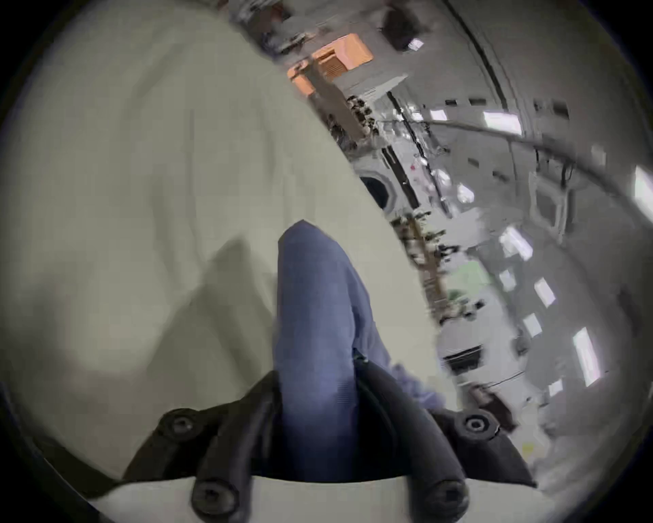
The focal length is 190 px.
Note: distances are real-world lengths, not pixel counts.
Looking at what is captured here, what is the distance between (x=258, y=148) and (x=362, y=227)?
35.0cm

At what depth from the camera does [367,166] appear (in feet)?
4.249

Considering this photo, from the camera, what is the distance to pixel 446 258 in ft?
13.269

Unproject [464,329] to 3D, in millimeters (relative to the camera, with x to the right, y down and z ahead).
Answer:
(3261, 1599, 3684)

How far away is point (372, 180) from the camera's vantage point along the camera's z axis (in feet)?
4.492

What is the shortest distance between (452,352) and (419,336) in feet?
15.490

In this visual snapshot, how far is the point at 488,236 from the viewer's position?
214.74 inches

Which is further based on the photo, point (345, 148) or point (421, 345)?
point (345, 148)

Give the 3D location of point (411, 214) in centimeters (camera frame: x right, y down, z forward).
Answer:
(71.0, -40.0, 150.8)

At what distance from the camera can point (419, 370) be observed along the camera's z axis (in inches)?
18.02

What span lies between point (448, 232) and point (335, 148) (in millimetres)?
6765

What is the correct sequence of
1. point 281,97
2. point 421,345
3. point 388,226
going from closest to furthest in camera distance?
1. point 281,97
2. point 421,345
3. point 388,226

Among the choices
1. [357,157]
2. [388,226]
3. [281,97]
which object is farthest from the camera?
[357,157]

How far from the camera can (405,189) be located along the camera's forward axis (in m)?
1.363

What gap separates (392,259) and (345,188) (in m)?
0.336

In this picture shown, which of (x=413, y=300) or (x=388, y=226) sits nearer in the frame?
(x=413, y=300)

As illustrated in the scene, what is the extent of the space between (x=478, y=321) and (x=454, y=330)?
2.135 ft

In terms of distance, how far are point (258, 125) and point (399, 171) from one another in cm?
129.1

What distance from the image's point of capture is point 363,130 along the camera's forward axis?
1195 millimetres

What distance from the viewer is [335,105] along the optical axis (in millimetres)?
1091

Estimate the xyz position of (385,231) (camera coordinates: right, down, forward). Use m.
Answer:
(0.269, -0.144, 0.862)

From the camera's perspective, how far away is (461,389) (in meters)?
2.464

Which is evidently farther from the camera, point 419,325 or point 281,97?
point 419,325
